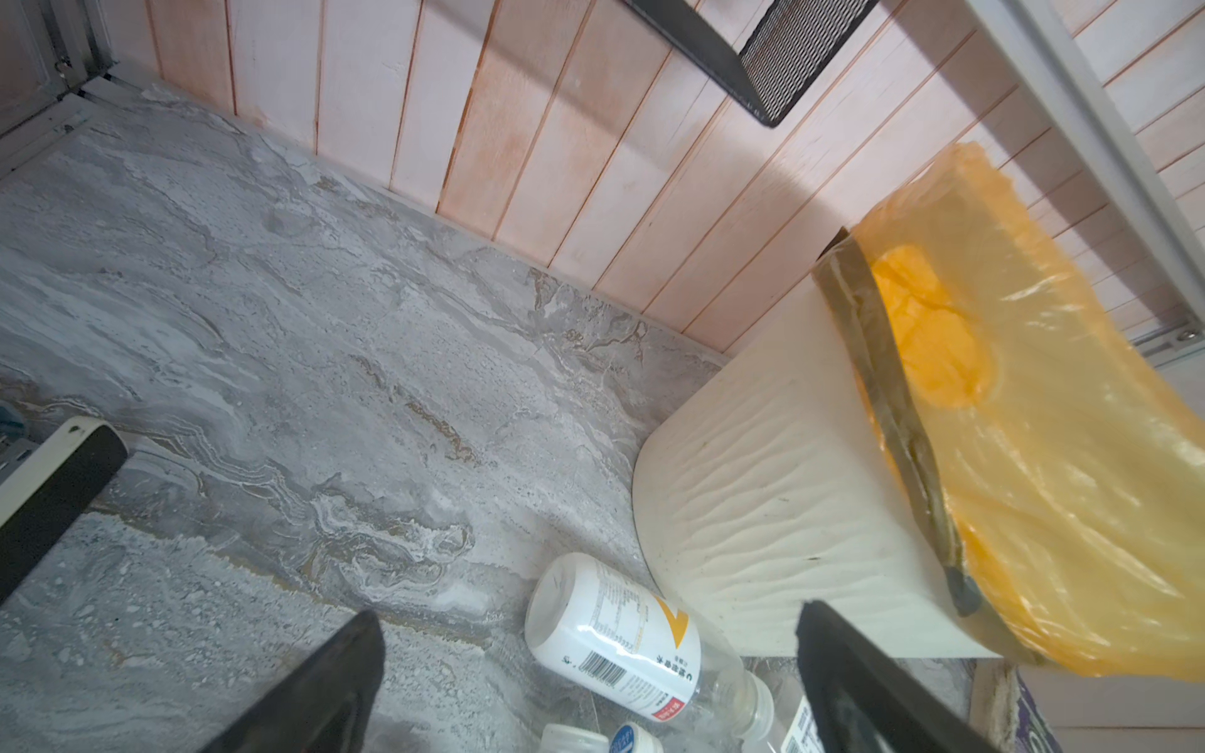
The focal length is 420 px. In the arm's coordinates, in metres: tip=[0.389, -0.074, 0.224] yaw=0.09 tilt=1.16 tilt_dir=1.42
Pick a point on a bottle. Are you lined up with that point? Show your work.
Bottle: at (604, 634)
Spot straight below the gripper: (407, 690)
Error right in the image ≈ 0.093 m
Error up in the image ≈ 0.024 m
Image right, in the arm's axes = (cos(yaw), sin(yaw)) = (cos(0.09), sin(0.09)) = (0.996, 0.090)
Image up, in the arm's axes = (-sin(yaw), cos(yaw)) = (-0.090, 0.996)
Move = error right × image right + error up × image up = 0.093 × (0.996, 0.090) + 0.024 × (-0.090, 0.996) = (0.090, 0.032) m
Goal = tip + move = (0.389, -0.074) + (0.090, 0.032) = (0.479, -0.042) m
Distance to move = √(0.090² + 0.032²) = 0.096 m
Lined up (within 0.02 m)? 0.096 ≥ 0.02, so no
